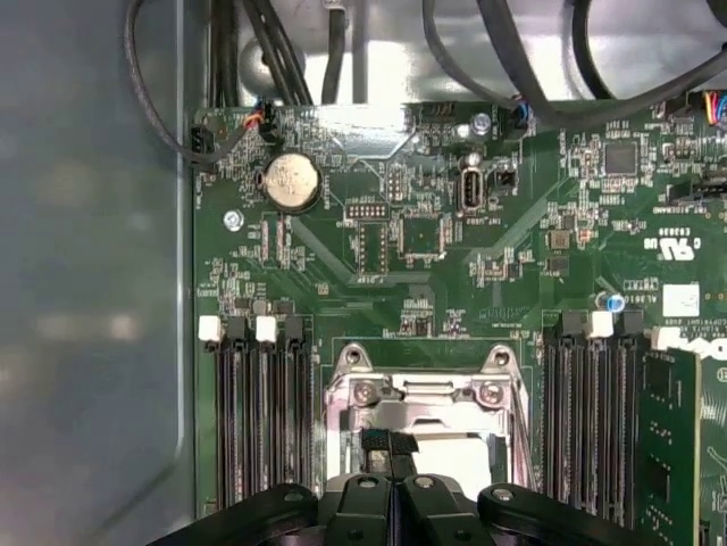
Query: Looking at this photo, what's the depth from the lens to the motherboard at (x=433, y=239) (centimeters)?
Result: It's about 17.3 centimeters away.
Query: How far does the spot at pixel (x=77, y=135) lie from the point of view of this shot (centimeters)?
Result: Close to 11.5 centimeters.
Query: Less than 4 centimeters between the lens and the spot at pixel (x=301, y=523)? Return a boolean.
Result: False
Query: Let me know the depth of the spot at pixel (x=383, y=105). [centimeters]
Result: The spot at pixel (x=383, y=105) sits about 17.3 centimeters away.
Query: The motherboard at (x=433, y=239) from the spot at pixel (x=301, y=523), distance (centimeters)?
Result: approx 10.9 centimeters
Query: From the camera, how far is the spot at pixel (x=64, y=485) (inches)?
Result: 4.3 inches.
